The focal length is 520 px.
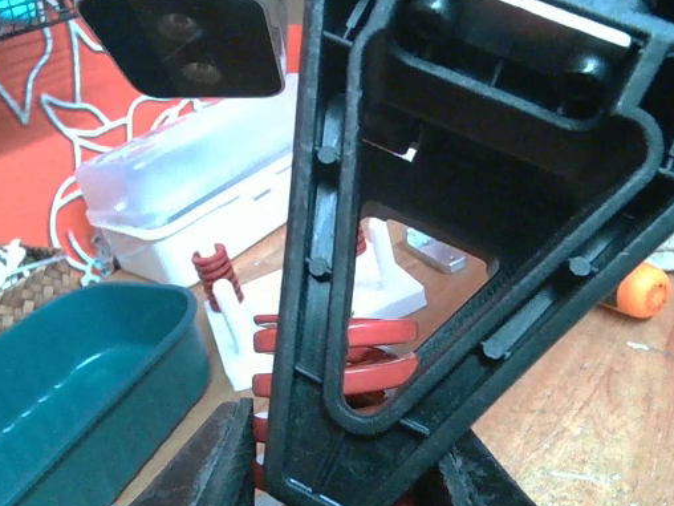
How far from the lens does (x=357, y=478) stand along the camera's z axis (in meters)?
0.067

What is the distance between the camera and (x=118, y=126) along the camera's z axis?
2.069 ft

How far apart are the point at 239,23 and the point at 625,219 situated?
0.281 ft

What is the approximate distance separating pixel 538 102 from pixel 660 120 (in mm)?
15

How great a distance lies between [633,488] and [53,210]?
60.4cm

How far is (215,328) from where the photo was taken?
0.420 meters

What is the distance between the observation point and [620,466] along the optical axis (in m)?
0.249

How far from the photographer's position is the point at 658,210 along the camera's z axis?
0.062m

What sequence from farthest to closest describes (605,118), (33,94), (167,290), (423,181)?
(33,94) > (167,290) > (423,181) > (605,118)

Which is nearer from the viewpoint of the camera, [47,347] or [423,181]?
[423,181]

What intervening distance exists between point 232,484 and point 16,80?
617 millimetres

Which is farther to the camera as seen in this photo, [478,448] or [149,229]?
[149,229]

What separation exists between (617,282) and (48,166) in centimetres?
64.1

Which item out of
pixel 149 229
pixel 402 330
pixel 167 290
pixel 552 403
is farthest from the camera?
pixel 149 229

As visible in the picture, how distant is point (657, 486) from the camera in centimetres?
23.7

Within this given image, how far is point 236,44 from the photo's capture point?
116mm

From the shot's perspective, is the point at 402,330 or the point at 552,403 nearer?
the point at 402,330

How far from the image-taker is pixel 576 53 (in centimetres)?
6.3

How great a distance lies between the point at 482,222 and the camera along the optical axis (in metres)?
0.121

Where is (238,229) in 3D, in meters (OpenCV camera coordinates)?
(-0.105, -0.025, 0.549)

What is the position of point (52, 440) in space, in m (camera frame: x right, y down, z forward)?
(-0.201, 0.132, 0.363)

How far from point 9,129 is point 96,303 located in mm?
262

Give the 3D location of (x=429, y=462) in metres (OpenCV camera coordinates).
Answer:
(0.012, 0.027, 0.067)
